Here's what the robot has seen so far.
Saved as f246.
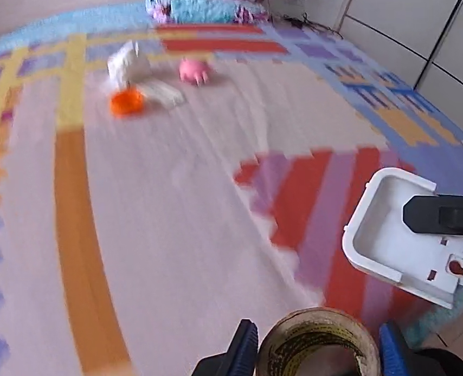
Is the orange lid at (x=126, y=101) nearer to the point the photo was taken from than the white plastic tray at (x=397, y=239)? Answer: no
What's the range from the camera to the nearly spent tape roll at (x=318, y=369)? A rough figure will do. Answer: about 160 mm
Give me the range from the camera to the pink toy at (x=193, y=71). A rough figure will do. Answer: about 320 mm
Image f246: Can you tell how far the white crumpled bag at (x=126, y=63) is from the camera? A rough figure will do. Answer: about 296 mm
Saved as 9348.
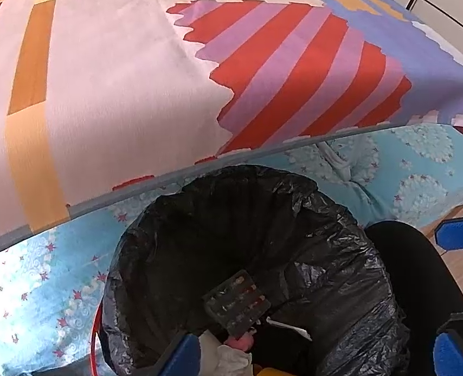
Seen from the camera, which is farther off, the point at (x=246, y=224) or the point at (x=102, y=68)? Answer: the point at (x=246, y=224)
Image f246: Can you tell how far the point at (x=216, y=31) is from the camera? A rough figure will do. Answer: about 477 mm
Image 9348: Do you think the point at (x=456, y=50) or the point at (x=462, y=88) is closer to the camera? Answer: the point at (x=462, y=88)
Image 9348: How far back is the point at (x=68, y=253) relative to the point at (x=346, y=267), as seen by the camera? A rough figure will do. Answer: about 79 mm
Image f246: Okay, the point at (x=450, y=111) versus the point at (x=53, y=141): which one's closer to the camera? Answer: the point at (x=53, y=141)
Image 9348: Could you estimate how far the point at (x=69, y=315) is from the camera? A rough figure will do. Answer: about 339 mm
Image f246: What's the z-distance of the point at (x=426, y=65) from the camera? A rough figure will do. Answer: about 1659 mm
